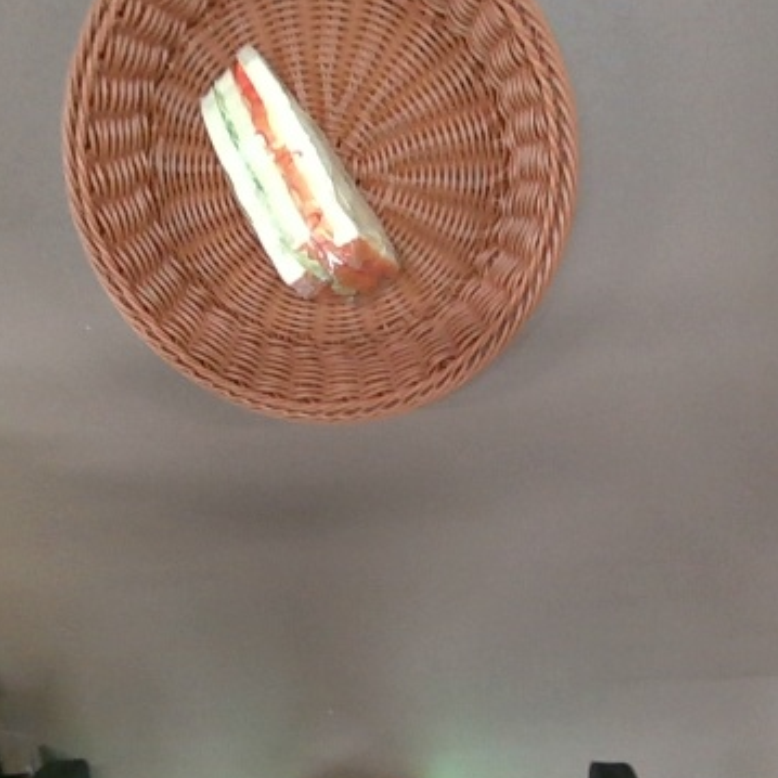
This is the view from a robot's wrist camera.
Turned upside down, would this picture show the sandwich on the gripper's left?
No.

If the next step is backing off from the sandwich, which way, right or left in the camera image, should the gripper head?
Right.

